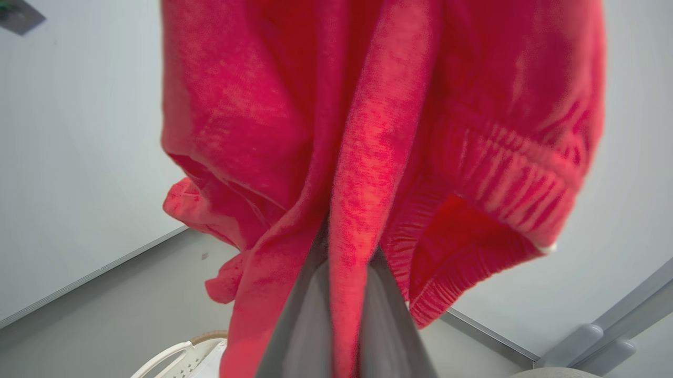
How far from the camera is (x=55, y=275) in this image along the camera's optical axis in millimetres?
460

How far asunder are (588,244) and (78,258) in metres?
0.98

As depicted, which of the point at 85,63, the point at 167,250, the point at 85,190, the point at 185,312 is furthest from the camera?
the point at 167,250

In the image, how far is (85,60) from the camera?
0.37m

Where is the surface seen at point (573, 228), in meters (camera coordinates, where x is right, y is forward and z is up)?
(0.443, 0.463, -0.075)

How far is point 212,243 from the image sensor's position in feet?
2.50

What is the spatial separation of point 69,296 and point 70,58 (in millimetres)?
528

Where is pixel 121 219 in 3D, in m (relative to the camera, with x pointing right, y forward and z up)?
(-0.456, 0.532, -0.068)

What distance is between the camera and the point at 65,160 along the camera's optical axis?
405mm

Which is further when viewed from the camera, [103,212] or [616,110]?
[103,212]

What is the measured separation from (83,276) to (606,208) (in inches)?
39.84

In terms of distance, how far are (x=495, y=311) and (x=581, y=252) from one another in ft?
0.76

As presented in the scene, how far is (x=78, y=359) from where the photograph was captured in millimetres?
461

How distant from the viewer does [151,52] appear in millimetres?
445

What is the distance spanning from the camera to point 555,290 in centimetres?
51.7

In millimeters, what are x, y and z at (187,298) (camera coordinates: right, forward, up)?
(-360, 612, -268)

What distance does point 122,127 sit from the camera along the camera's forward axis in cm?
45.9

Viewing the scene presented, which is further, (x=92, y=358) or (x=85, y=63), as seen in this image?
(x=92, y=358)

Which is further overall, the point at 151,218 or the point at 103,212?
the point at 151,218

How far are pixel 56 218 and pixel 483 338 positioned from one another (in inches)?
39.33

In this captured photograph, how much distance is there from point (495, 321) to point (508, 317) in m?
0.03

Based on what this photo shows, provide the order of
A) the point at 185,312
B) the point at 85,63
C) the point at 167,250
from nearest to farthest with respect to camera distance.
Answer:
the point at 85,63, the point at 185,312, the point at 167,250

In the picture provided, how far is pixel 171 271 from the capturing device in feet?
2.18
